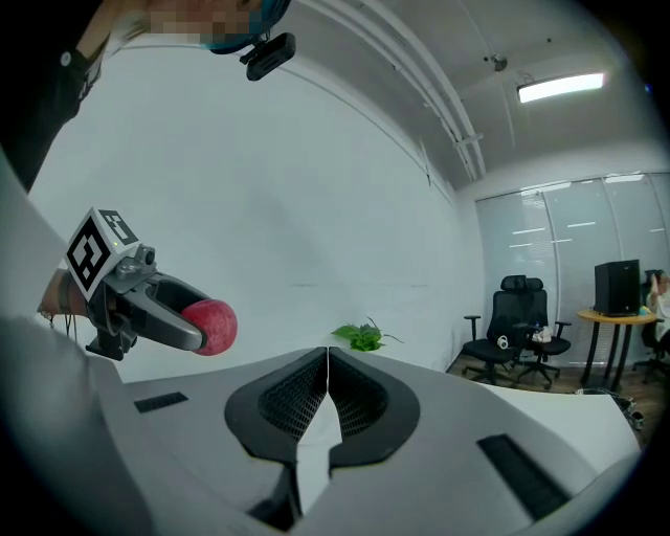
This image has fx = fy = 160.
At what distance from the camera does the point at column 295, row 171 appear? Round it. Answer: ~51 centimeters.
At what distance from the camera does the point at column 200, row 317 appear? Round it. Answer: ~14 centimeters.
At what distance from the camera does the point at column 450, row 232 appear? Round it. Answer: ~162 centimeters.
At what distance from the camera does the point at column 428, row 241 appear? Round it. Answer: ~114 centimeters.
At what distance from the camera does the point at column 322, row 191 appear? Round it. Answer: ~57 centimeters.
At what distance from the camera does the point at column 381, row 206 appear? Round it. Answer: ~79 centimeters.
